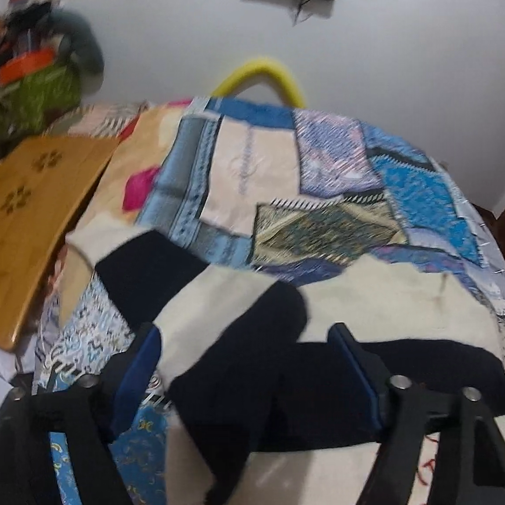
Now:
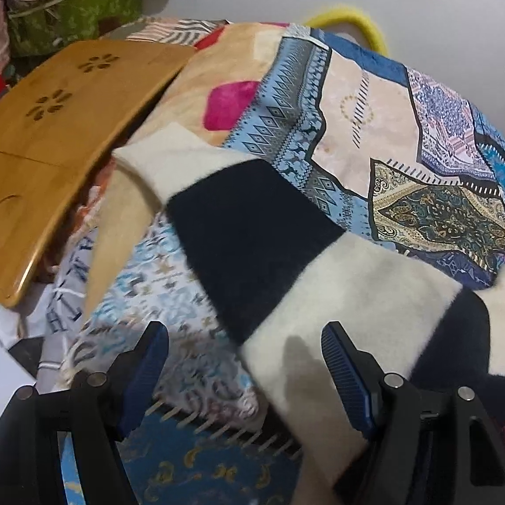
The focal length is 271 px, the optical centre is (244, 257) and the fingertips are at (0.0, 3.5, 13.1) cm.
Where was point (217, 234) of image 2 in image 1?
[123, 280]
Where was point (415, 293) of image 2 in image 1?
[241, 293]
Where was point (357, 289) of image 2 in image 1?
[207, 298]
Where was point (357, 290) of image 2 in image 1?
[207, 298]
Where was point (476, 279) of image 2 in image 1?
[323, 274]
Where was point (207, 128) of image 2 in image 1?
[125, 210]
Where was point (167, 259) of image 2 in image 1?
[98, 298]
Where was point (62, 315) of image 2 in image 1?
[45, 351]
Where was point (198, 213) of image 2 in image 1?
[113, 271]
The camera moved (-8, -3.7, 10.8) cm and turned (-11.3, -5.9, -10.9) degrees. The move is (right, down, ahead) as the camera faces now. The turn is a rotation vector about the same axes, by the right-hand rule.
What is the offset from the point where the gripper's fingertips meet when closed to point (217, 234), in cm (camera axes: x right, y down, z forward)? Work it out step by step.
Same point in image 1: (123, 280)
Lens distortion: too large to triangulate
Depth ~ 16.5 cm
Right of the camera = (x - centre x) * depth / focal length = (217 - 244) * 16.5 / 271 = -1.6 cm
Down from the camera = (y - centre y) * depth / focal length = (234 - 257) * 16.5 / 271 = -1.4 cm
Offset = (right, down, depth) - fingertips = (-1.6, -1.4, 16.5) - (0.0, 3.5, 13.1) = (-1.6, -4.9, 3.4) cm
Between the fingers? no
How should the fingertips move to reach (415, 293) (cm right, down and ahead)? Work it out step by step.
Same point in image 1: (241, 293)
Lens distortion: too large to triangulate
Depth ~ 13.9 cm
Right of the camera ~ 10.3 cm
Down from the camera ~ 2.2 cm
Offset = (right, down, depth) - fingertips = (10.3, 2.2, 13.9) - (0.0, 3.5, 13.1) = (10.3, -1.3, 0.8) cm
Between the fingers? no
